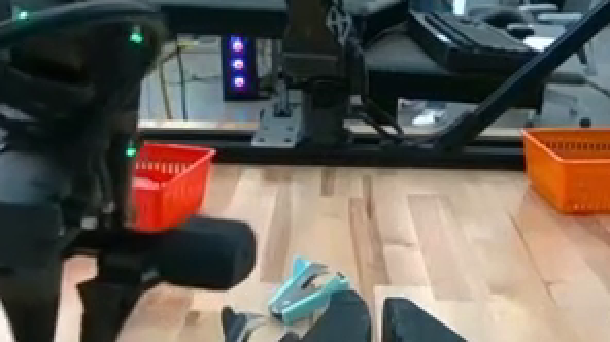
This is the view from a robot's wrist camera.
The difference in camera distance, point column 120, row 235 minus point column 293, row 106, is -52.8 cm.
